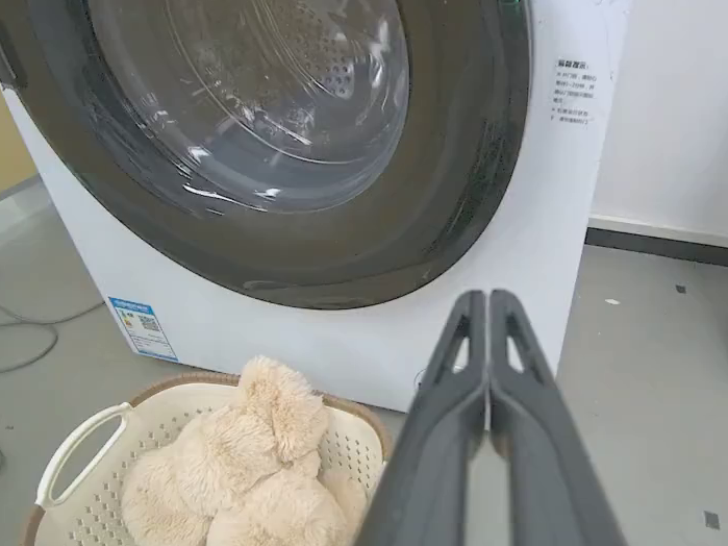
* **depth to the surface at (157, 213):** 0.572 m
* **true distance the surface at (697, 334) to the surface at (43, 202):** 1.409 m
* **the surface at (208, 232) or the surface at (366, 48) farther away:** the surface at (208, 232)
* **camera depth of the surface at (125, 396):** 0.818 m
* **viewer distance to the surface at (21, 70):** 0.529 m
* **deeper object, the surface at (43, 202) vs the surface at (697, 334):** the surface at (43, 202)
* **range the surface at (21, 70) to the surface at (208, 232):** 0.213 m
